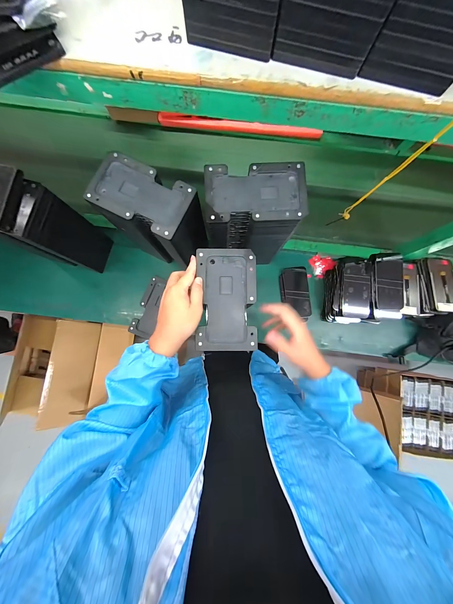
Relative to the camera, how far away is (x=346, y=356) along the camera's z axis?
1429 millimetres

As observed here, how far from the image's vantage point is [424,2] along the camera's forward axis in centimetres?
22.1

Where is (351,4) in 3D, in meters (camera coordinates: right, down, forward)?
(0.129, -0.307, 0.233)

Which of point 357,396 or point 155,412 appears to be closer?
point 155,412

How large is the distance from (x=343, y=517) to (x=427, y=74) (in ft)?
1.65

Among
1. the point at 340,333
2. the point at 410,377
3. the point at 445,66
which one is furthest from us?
the point at 410,377

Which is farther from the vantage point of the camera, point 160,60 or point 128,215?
point 128,215

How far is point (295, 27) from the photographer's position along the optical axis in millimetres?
263

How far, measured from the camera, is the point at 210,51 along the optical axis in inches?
11.70

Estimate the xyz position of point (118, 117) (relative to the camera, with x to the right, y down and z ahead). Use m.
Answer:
(-0.387, -0.658, 0.807)

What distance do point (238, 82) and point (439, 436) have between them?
64.05 inches

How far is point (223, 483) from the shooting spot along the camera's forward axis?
0.23m

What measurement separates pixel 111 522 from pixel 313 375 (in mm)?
348

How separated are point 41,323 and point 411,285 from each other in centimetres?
141.5

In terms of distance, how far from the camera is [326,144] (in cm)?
78.4

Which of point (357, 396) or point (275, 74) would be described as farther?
point (357, 396)

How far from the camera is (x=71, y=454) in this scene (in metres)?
0.31

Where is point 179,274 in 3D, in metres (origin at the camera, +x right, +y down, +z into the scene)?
(-0.086, -0.050, 0.417)

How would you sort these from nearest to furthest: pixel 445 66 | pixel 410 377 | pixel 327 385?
pixel 445 66, pixel 327 385, pixel 410 377

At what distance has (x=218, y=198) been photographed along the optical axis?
42.5cm

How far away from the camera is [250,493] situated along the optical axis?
0.755ft

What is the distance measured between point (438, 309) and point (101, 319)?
40.58 inches

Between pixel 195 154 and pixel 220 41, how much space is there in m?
0.66
